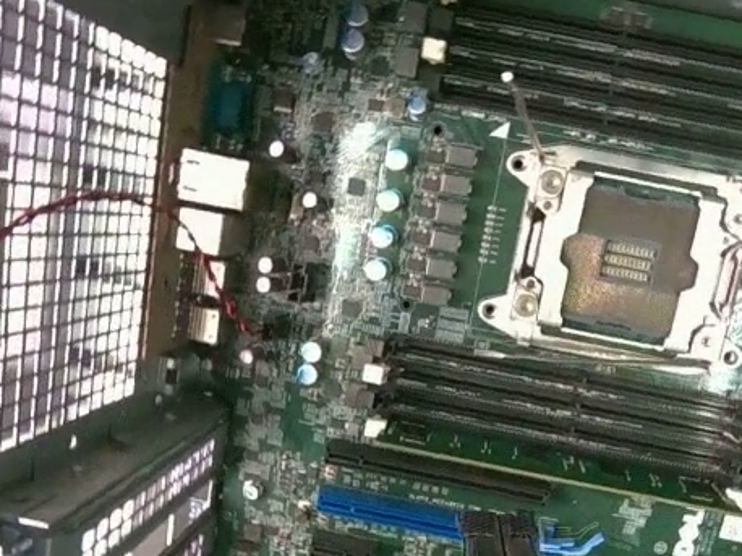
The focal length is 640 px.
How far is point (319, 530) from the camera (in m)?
0.270
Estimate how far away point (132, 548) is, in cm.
20.0
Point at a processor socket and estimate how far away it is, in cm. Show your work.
Pixel: (632, 245)
Opposite edges: (519, 239), (739, 280)
Size in pixels = √((739 - 519)² + (280 - 239)²) = 224 px
Real size ≈ 8.5 cm
Distance from the camera = focal length × real size / size in pixels = 640 × 8.5 / 224 = 24.3 cm
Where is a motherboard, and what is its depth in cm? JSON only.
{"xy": [606, 266], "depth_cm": 24.6}
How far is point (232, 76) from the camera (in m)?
0.238
